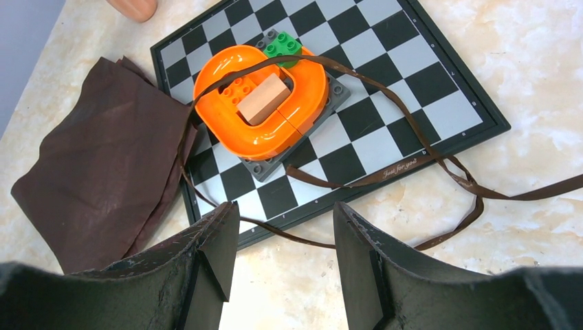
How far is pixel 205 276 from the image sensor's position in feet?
0.302

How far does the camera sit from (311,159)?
29.6 centimetres

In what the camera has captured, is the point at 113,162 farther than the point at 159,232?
Yes

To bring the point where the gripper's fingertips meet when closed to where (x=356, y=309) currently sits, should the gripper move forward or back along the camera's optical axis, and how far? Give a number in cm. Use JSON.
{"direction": "back", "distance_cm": 4.9}

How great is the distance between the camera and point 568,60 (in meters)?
0.260

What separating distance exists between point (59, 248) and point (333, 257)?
383 mm

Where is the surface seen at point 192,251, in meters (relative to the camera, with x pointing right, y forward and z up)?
(-0.028, 0.084, -0.024)

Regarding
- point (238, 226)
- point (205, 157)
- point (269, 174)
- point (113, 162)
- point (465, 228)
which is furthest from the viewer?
point (113, 162)

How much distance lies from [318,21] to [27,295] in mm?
355

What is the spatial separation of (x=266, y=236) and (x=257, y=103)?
130mm

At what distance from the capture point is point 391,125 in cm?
27.7

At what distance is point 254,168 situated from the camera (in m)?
0.303

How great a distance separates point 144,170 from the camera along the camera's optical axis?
14.82 inches

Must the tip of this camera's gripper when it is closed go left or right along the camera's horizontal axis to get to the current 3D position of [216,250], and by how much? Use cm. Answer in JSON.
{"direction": "left", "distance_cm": 2.2}

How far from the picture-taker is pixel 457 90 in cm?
26.5

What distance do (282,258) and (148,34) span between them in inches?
15.94

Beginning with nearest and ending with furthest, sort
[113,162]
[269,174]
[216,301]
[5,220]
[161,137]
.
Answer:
[216,301], [269,174], [161,137], [113,162], [5,220]

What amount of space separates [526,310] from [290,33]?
356mm

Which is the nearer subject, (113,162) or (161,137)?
(161,137)

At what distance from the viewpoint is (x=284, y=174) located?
30.1 cm

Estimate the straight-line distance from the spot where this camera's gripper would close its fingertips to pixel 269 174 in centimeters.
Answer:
15.9

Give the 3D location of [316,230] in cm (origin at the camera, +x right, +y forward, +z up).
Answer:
(2.5, 29.5, -6.3)

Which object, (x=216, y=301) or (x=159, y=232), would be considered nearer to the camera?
(x=216, y=301)

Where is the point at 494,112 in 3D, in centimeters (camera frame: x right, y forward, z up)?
(17.2, 25.0, 4.6)

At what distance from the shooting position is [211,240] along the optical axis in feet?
0.317

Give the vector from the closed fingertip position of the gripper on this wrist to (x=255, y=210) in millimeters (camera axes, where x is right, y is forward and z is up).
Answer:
(-33, 154, -24)

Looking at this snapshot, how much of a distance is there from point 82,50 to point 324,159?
1.630 feet
